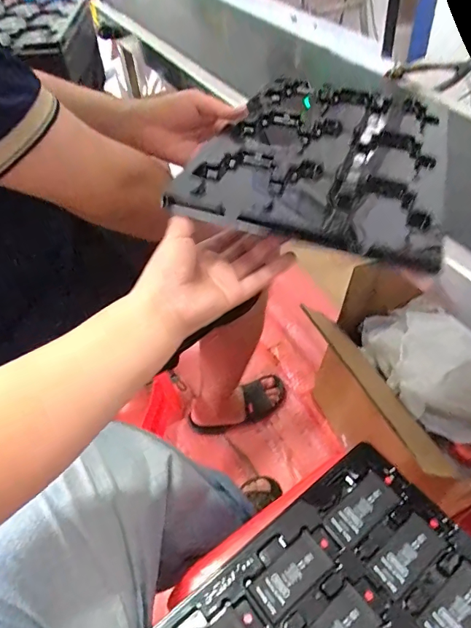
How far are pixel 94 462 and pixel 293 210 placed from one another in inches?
13.18

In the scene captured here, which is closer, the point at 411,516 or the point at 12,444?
the point at 12,444

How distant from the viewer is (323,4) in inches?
50.34

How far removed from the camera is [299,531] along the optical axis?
0.478m

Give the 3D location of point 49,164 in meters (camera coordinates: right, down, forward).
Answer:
(-0.157, -0.126, 0.365)

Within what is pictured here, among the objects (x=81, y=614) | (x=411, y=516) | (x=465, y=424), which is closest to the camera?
(x=81, y=614)

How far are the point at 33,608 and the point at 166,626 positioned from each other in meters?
0.131

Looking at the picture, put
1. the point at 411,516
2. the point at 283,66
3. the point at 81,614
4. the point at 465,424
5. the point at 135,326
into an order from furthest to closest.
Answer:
1. the point at 283,66
2. the point at 465,424
3. the point at 411,516
4. the point at 81,614
5. the point at 135,326

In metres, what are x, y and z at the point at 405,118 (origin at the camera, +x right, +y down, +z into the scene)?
(0.203, -0.235, 0.519)

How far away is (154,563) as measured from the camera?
0.485m

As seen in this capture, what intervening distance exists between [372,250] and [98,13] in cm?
93.0

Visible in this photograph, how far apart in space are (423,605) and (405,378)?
40.8 centimetres

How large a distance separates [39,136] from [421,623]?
1.833ft

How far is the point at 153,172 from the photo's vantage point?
47.2cm

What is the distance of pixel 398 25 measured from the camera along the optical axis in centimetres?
54.9

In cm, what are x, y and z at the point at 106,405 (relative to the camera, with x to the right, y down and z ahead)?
(-9.2, 6.5, 30.8)

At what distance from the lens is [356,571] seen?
453 millimetres

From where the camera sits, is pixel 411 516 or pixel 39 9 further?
pixel 39 9

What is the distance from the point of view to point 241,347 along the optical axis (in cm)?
89.0

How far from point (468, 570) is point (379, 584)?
9.4cm

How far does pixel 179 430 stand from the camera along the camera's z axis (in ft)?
3.573

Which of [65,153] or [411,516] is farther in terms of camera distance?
[411,516]

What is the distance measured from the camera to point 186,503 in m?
0.546
